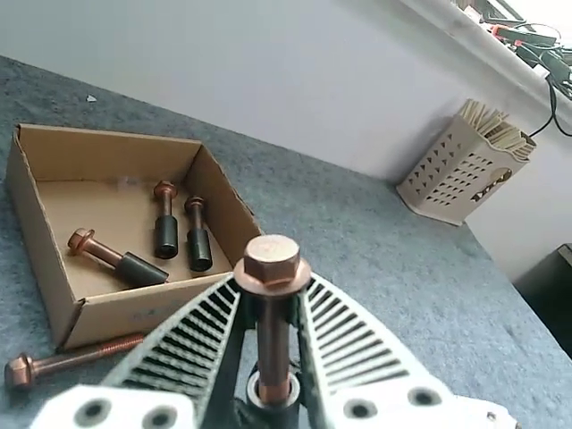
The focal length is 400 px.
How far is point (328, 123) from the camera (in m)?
0.58
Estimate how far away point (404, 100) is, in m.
0.59
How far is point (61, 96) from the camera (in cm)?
40.6
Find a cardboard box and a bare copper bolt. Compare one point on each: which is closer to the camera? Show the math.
Cardboard box: pixel (72, 179), depth ≈ 32.6 cm
Bare copper bolt: pixel (22, 370), depth ≈ 20.5 cm
Comparison: 20.5 < 32.6
Closer to the camera: bare copper bolt
